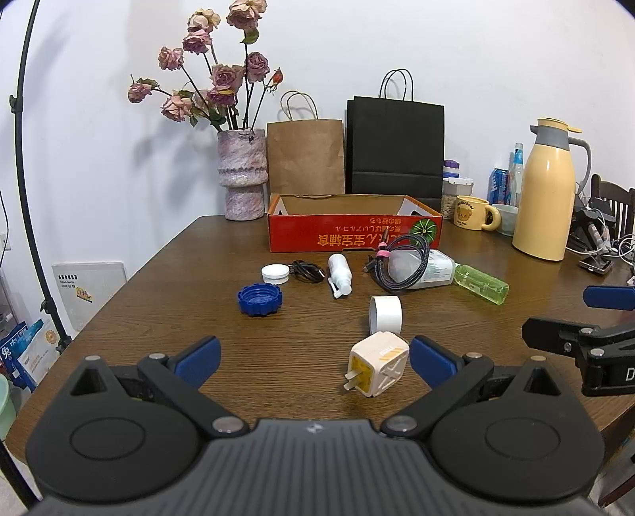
- So how far away from us is the spot at pixel (x=497, y=60) in this picture? Answer in inches. Answer in a sentence.
- The photo places the spot at pixel (x=497, y=60) at a depth of 27.1 inches.
- Is the spot at pixel (x=249, y=60) set back farther from the camera than the spot at pixel (x=86, y=267)?
- no
- How far back from the lens is the spot at pixel (x=220, y=320)? Answer in inches. Answer in a sentence.
- The spot at pixel (x=220, y=320) sits 13.5 inches from the camera.
- From the camera's point of view, is the spot at pixel (x=454, y=393) or the spot at pixel (x=514, y=193) farther away? Answer in a sentence.
- For the spot at pixel (x=514, y=193) versus the spot at pixel (x=454, y=393), the deeper object is the spot at pixel (x=514, y=193).
- Quick one: depth of the spot at pixel (x=300, y=236)? Answer in inches. Answer in a sentence.
- The z-distance from the camera to the spot at pixel (x=300, y=236) is 21.1 inches.
